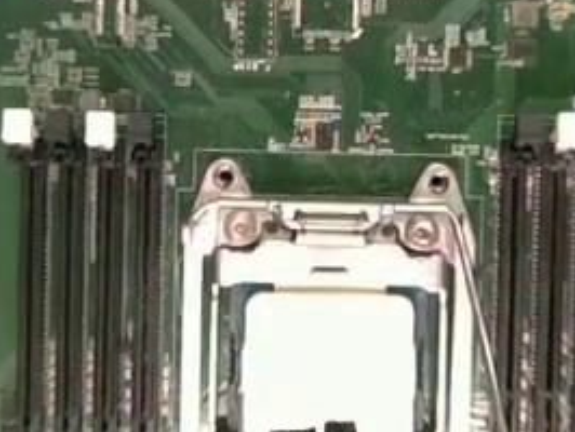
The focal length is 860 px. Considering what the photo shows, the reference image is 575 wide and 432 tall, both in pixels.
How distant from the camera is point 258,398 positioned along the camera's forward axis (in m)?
0.22

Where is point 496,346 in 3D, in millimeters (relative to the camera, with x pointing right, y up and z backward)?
(54, -33, -227)

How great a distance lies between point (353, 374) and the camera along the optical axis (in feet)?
0.73

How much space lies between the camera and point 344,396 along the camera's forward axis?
22.3 cm

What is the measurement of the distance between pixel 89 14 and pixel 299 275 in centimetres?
8.7

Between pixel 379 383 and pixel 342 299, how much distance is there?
0.076ft

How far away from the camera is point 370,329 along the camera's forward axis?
8.72 inches

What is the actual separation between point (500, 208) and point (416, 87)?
0.04 metres

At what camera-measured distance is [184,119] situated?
22.4 centimetres

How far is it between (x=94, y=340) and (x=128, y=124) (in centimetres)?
6.0

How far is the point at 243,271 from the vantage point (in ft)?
0.72

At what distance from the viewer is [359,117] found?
223 millimetres

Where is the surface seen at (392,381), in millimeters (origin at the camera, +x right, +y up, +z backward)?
(26, -41, -223)

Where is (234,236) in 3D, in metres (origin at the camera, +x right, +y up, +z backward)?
(-0.014, -0.005, -0.221)

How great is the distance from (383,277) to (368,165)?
0.03 m

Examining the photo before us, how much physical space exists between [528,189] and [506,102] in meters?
0.02

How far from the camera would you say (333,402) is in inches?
8.80

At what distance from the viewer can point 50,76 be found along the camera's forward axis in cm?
22.2
